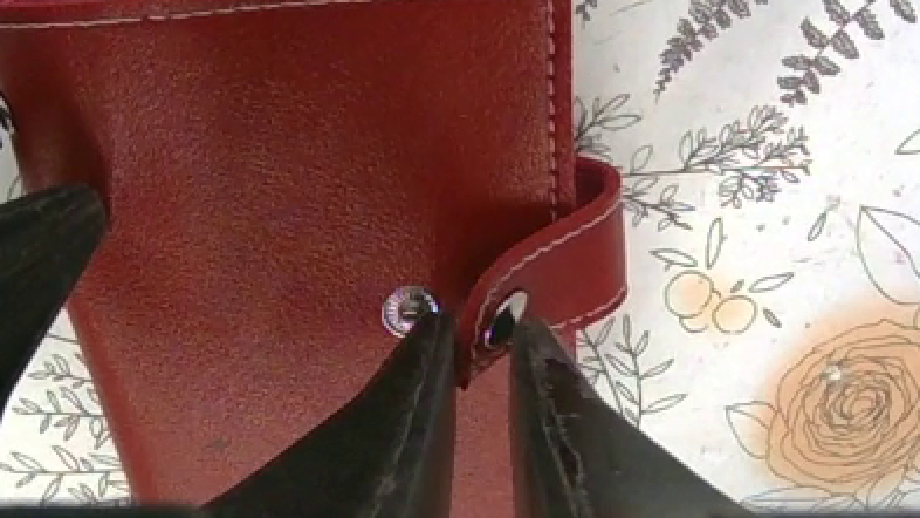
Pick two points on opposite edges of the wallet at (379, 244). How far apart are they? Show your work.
Physical span ≈ 8.5 cm
Endpoints: (75, 326), (616, 181)
Span in the image = √((616 − 75)² + (326 − 181)²) = 560 px
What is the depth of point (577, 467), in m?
0.089
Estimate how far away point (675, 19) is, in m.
0.159
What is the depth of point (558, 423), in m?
0.100
